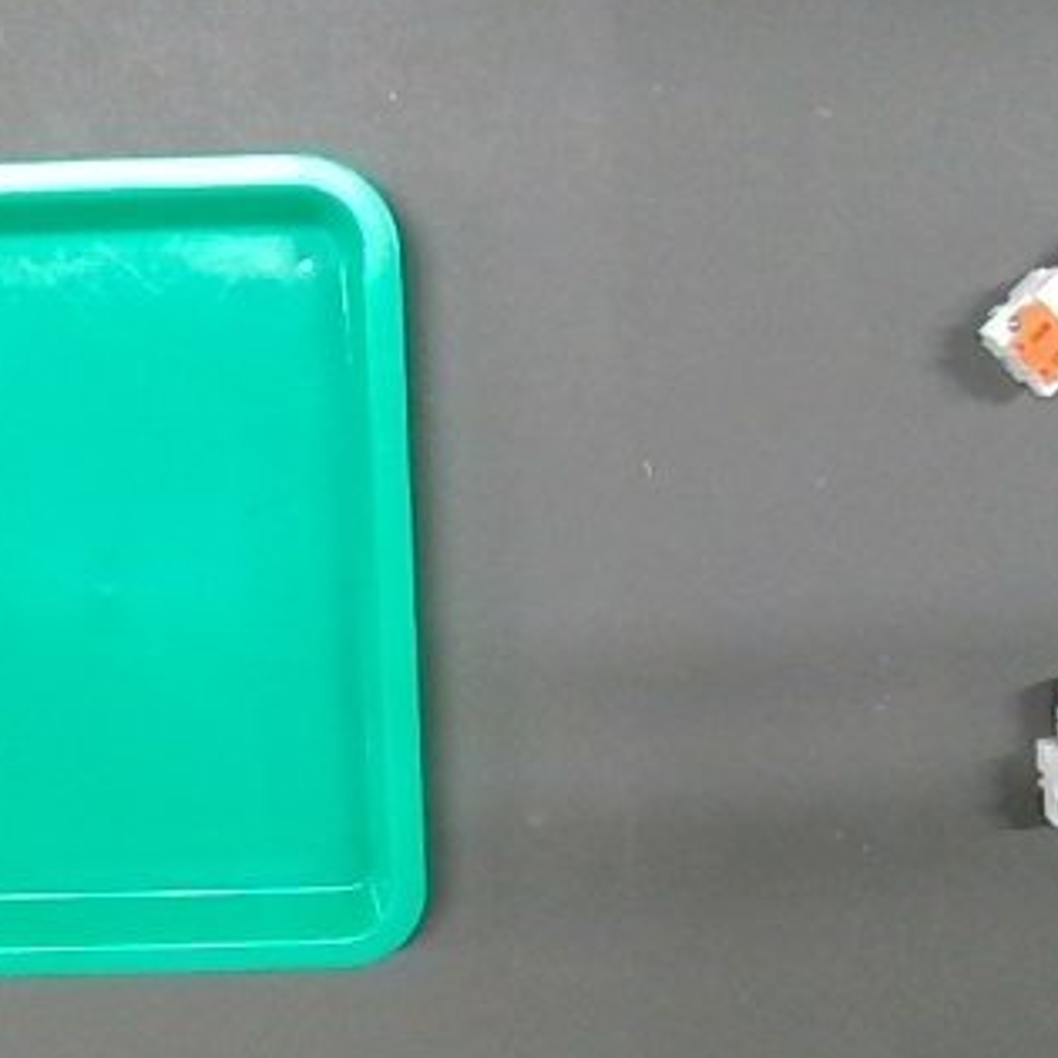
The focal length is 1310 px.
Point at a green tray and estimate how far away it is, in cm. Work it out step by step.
Position in the image: (58, 555)
Edges: (51, 167), (83, 972)
Apparent size = sqrt((83 - 51)^2 + (972 - 167)^2) = 806 px
Real size: about 33.2 cm
Distance = focal length * real size / apparent size = 1310 * 33.2 / 806 = 54.0 cm
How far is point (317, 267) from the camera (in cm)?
51.5
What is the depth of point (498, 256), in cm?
51.6
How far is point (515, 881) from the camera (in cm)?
58.5
